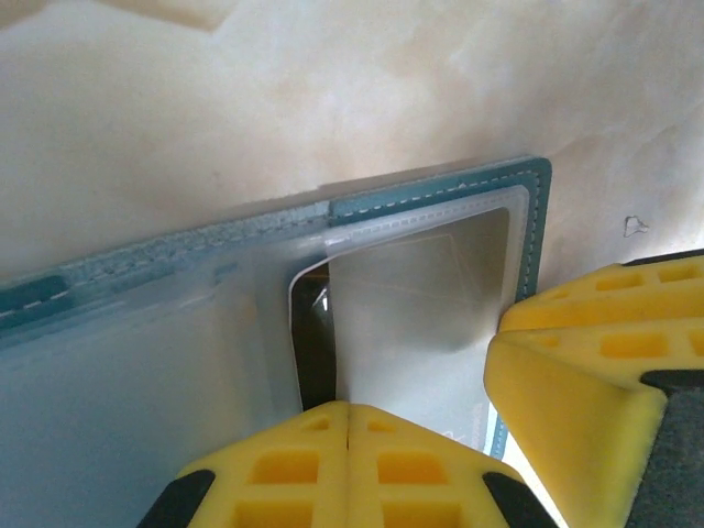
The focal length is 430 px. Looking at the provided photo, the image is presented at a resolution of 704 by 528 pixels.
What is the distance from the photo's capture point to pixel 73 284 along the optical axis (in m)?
0.062

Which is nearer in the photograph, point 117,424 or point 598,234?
point 117,424

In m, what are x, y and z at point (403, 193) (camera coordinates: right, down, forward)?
(0.011, -0.014, 0.083)

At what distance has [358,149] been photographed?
0.255 ft

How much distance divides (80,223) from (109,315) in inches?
0.57

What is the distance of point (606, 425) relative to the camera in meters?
0.067

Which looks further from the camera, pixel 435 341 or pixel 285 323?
pixel 435 341

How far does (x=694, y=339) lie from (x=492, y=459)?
0.041m

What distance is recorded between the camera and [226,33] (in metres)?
0.060

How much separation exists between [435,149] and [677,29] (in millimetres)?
79

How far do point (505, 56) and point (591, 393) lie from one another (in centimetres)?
6.5

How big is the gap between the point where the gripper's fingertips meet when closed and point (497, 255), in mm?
52

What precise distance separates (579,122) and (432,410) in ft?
0.264

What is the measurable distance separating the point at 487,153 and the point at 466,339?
0.148ft

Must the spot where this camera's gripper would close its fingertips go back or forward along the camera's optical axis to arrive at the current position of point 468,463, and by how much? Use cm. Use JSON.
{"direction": "back", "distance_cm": 2.8}

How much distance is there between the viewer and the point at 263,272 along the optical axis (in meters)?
0.076

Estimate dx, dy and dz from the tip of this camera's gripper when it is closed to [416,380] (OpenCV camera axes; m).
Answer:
(0.016, -0.007, 0.011)

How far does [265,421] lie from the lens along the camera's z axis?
3.42 inches

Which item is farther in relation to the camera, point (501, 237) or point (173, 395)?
point (501, 237)

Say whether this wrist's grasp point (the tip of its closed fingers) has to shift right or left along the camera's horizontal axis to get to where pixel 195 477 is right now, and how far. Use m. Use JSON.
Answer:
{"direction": "left", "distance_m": 0.022}

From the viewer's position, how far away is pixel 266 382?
0.084 meters

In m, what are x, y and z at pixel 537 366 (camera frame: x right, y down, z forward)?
(0.037, 0.019, 0.082)

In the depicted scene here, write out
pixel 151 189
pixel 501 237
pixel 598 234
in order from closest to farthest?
pixel 151 189 < pixel 501 237 < pixel 598 234

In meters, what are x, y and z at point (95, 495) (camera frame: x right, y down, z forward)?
(-0.044, 0.040, 0.075)

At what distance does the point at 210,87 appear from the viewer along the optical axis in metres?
0.062

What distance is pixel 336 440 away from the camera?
7.3 centimetres

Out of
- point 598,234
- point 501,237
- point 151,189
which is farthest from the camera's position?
point 598,234
